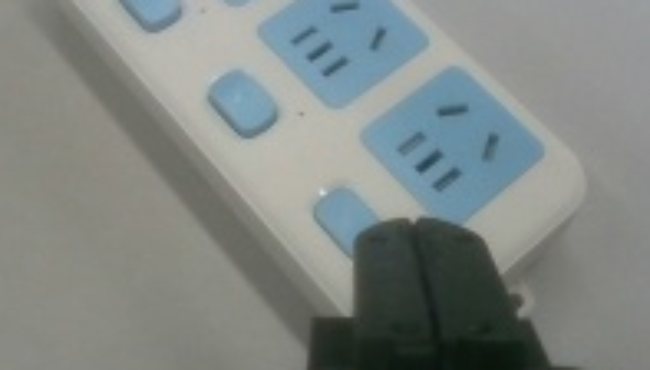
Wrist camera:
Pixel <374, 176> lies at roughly 17.4 centimetres from the camera.
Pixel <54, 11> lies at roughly 23.3 centimetres from the camera.
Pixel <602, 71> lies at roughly 22.0 centimetres from the camera.
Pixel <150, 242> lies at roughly 19.9 centimetres from the camera.
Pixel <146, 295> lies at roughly 19.2 centimetres from the camera.
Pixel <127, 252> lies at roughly 19.7 centimetres from the camera.
